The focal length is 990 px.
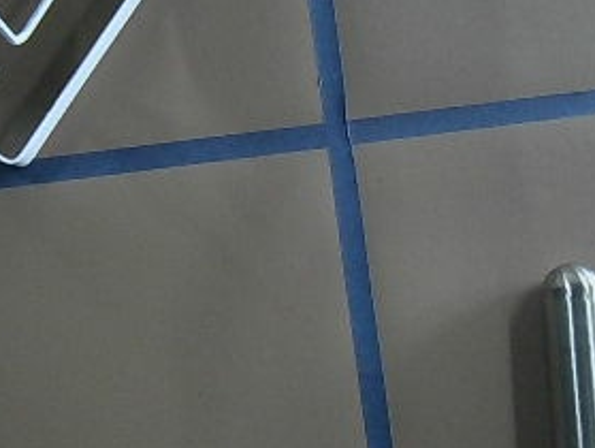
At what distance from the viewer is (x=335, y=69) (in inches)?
15.38

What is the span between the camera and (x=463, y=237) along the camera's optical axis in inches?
15.32

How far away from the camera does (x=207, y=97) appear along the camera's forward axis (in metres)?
0.389

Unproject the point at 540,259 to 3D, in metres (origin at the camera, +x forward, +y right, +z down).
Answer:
(0.390, 0.096, 0.014)

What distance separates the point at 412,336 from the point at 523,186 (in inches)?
2.91

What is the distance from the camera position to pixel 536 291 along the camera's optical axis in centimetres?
38.9

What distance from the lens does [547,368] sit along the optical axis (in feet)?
1.256

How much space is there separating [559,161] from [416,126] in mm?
59

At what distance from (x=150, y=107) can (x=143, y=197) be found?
35 mm

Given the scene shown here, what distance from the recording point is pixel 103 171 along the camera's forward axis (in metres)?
0.387

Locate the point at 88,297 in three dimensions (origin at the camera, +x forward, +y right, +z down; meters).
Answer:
(0.384, -0.080, 0.028)

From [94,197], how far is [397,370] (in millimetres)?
135

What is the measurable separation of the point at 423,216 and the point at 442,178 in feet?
0.056

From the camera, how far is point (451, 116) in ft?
1.283

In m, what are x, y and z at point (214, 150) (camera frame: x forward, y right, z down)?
(0.388, -0.032, -0.029)

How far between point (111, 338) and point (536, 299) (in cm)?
16.6

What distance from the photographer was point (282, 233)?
38.7cm

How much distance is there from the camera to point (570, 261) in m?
0.390
